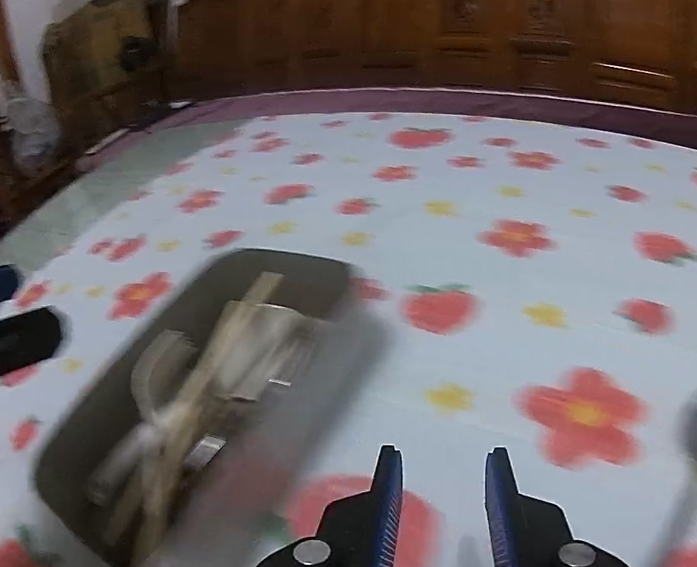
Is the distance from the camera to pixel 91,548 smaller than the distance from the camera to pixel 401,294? yes
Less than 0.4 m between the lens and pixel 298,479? yes
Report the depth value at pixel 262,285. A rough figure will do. 0.30 m
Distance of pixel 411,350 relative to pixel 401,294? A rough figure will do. 0.06 m
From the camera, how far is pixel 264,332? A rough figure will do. 0.29 m
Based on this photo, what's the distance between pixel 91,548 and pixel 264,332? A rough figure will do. 0.17 m
